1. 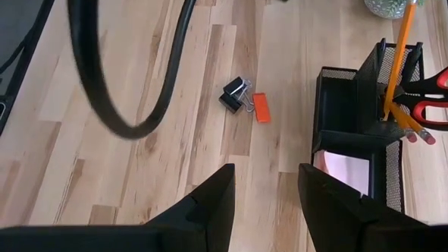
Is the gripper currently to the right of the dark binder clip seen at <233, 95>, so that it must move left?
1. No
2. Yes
2
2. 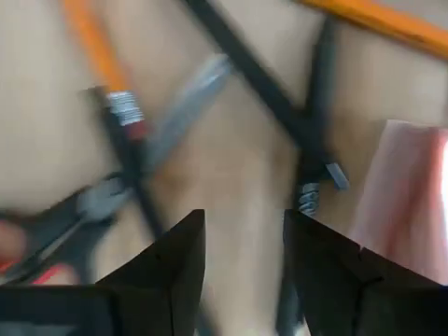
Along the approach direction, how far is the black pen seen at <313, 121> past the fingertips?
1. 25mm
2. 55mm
1
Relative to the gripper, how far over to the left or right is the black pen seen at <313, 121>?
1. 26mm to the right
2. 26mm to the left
1
